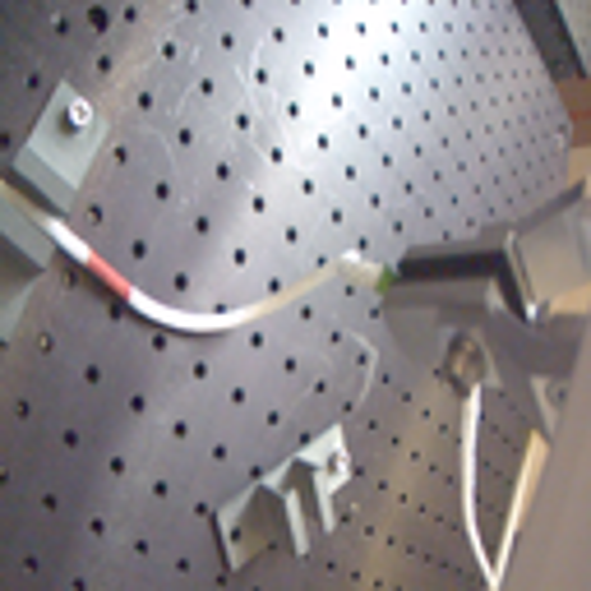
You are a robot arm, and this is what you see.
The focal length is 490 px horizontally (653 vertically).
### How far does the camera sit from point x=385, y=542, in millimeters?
322 millimeters

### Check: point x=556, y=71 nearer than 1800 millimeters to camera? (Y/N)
Y

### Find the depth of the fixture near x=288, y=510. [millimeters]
236 millimeters

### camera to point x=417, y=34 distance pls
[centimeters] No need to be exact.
33 centimeters

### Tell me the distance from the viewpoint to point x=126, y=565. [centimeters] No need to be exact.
21 centimeters

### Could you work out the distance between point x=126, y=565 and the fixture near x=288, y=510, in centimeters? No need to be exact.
8 centimeters

